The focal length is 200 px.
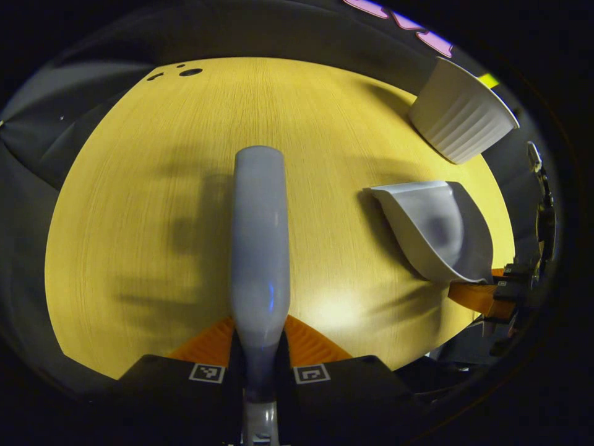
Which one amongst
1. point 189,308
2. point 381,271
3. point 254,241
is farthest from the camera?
point 381,271

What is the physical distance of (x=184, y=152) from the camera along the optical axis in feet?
0.652

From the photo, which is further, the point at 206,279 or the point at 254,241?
the point at 206,279

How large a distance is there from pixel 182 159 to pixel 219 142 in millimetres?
51

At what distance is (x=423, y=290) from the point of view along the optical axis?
213 mm

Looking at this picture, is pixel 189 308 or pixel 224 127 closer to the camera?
pixel 189 308

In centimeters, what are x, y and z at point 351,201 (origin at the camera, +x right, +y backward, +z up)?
(6.5, -22.4, 2.8)

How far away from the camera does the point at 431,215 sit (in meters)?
0.240

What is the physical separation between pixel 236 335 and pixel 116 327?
16.6 centimetres

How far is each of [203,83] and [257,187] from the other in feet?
1.110

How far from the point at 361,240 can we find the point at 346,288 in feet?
0.203

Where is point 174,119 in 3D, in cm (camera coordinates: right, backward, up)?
(-17.1, -21.2, 17.7)

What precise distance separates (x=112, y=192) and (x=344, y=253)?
0.937ft

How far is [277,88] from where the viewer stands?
27.8 cm

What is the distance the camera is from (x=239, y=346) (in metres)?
0.088

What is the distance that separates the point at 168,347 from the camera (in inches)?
5.05

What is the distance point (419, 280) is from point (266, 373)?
0.221m

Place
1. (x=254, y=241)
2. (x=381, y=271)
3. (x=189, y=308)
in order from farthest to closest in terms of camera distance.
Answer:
(x=381, y=271) > (x=189, y=308) > (x=254, y=241)

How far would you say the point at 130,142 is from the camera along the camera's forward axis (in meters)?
0.185

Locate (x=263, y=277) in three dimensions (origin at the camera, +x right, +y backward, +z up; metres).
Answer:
(-0.017, -0.099, -0.033)

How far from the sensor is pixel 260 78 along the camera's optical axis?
0.932 feet

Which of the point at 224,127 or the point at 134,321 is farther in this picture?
the point at 224,127

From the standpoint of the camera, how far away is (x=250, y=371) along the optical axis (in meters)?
0.084
